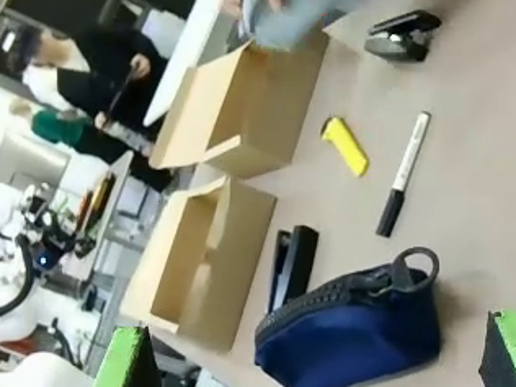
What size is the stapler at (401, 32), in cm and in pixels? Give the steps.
Physical size: about 6.3 cm
Edges: (390, 60), (411, 12)
Apparent size = sqrt((411 - 390)^2 + (60 - 12)^2) = 52 px
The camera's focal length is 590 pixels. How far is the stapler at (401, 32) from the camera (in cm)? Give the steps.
Distance = focal length * physical size / apparent size = 590 * 6.3 / 52 = 71.5 cm
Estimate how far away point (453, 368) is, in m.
0.44
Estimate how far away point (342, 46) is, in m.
0.90
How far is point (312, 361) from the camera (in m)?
0.54
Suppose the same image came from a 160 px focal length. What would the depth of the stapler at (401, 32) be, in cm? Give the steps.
Distance = focal length * physical size / apparent size = 160 * 6.3 / 52 = 19.4 cm
